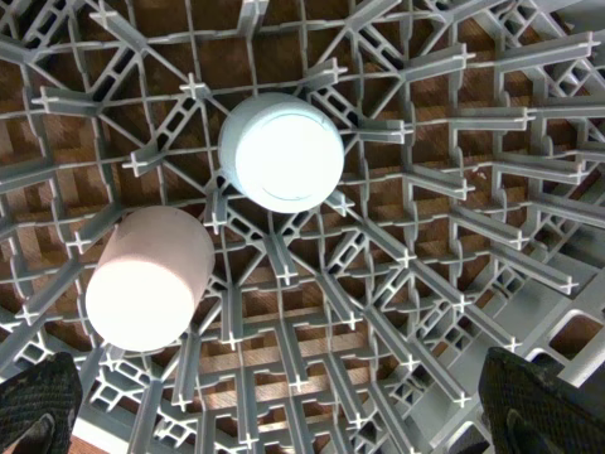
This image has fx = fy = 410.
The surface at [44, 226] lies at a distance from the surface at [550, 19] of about 0.41 m.
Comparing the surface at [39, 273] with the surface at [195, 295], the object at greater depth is the surface at [39, 273].
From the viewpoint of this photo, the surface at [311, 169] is 0.21 m away.
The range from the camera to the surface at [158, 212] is 0.28 m.
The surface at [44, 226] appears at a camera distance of 0.30 m.
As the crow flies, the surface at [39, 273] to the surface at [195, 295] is 0.15 m.
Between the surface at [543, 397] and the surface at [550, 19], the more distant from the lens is the surface at [550, 19].
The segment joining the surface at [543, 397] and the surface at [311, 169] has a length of 0.16 m.
